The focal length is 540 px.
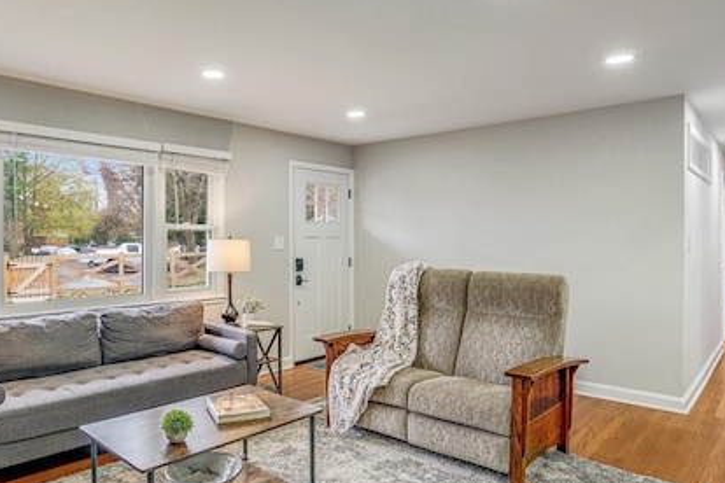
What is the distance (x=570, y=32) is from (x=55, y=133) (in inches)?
131

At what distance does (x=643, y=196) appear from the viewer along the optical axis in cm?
454

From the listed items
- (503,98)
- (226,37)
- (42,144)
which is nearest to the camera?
(226,37)

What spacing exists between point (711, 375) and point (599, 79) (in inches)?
134

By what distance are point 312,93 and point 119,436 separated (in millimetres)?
2736

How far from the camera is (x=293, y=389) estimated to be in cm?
462

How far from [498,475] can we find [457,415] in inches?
14.9

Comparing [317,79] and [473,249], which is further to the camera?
[473,249]

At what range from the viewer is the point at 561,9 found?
268cm

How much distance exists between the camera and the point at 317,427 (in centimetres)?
373

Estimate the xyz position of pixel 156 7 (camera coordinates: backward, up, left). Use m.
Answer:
(-2.45, 1.12, 0.99)

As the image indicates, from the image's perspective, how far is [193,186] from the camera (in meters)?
4.61

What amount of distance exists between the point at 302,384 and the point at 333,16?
3234 mm

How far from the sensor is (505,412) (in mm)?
2988

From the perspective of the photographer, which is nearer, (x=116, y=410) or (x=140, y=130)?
(x=116, y=410)

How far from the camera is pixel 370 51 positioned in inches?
125

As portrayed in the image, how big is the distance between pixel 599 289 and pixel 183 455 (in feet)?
12.4

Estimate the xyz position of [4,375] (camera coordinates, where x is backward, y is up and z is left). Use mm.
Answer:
(-3021, -817, 2182)

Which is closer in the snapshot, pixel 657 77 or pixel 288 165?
pixel 657 77

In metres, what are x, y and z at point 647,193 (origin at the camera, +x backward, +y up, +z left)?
(-4.52, 0.38, -2.20)

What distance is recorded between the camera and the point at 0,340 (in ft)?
9.80

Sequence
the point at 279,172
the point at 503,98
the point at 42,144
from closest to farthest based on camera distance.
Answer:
the point at 42,144 → the point at 503,98 → the point at 279,172

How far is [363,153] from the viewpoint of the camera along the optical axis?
6.26 m
